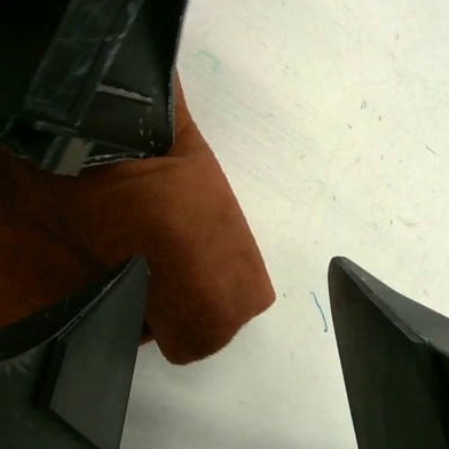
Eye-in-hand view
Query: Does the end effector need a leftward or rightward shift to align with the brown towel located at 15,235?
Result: Confirmed: left.
